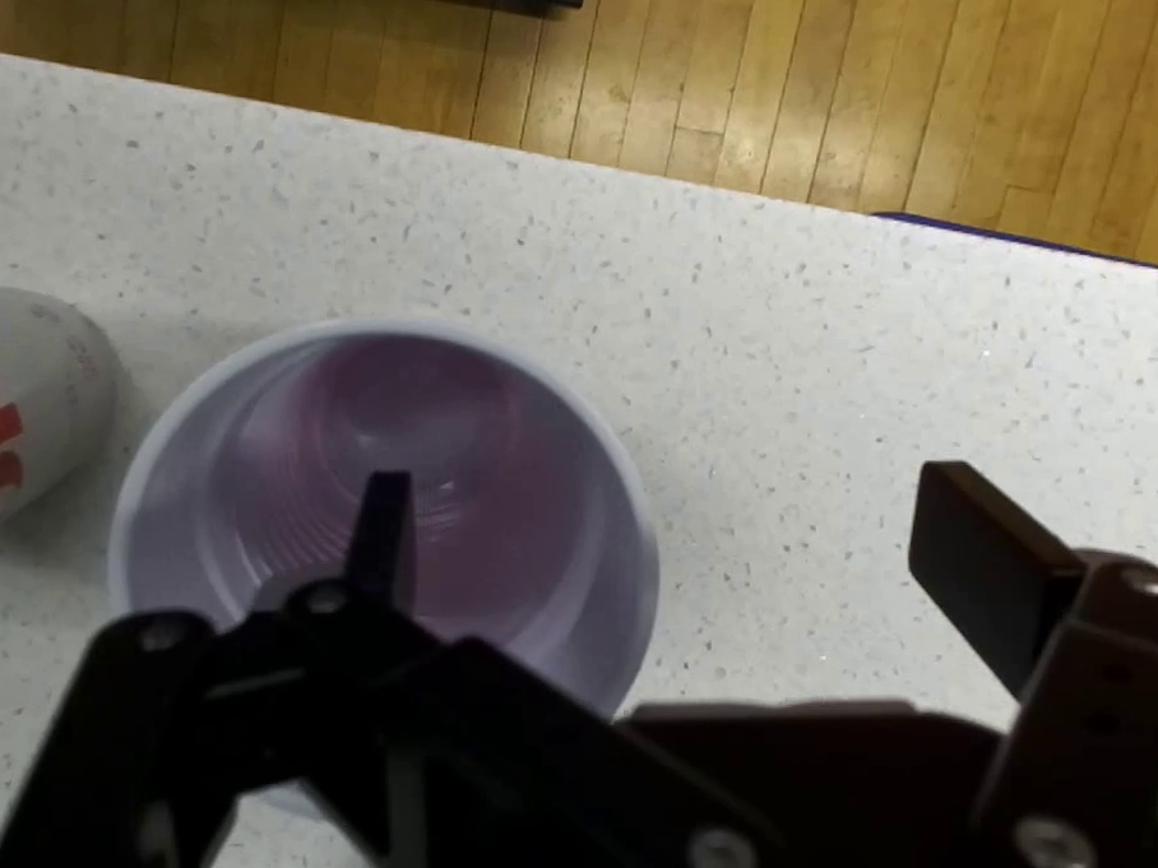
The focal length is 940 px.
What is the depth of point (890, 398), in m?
0.276
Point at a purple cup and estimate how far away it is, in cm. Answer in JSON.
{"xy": [353, 398], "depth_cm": 27.2}
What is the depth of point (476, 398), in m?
0.273
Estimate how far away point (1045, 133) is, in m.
1.105
